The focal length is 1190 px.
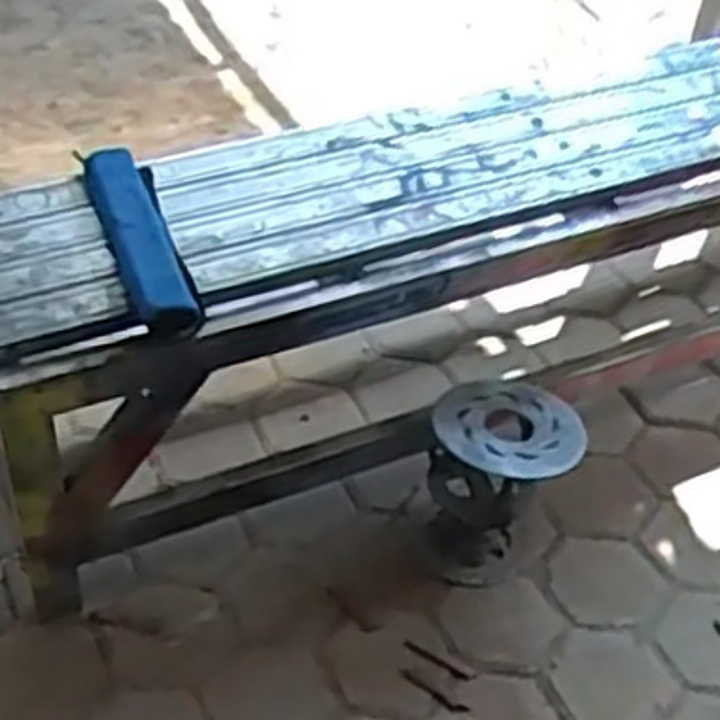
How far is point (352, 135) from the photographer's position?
74.44 inches

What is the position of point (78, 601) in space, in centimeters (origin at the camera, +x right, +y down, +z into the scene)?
(-42.6, 36.5, 176.3)

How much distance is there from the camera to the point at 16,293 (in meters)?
1.562

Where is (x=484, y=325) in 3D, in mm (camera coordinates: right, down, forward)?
(239, -62, 2319)

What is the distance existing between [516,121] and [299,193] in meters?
0.403

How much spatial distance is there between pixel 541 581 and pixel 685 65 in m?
0.925

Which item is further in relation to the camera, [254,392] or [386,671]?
[254,392]

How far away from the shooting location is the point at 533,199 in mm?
1848

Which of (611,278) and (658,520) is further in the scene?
(611,278)

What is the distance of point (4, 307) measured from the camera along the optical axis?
60.33 inches

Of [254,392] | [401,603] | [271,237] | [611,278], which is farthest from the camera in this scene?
[611,278]

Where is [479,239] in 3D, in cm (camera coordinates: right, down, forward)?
(17.2, -17.2, 176.3)

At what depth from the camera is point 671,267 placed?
2.512 metres

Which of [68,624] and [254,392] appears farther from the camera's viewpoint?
[254,392]

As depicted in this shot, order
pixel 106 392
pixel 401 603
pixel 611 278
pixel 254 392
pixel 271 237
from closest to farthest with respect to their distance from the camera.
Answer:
pixel 106 392, pixel 271 237, pixel 401 603, pixel 254 392, pixel 611 278

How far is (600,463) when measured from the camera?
6.991 ft

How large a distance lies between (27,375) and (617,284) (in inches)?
53.57

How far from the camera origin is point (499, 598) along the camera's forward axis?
1899mm

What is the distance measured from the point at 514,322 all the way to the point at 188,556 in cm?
85.1

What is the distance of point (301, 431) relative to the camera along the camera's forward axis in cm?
219.0

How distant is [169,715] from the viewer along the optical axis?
1714 mm

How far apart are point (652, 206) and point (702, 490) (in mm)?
550

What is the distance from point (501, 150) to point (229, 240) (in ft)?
1.546
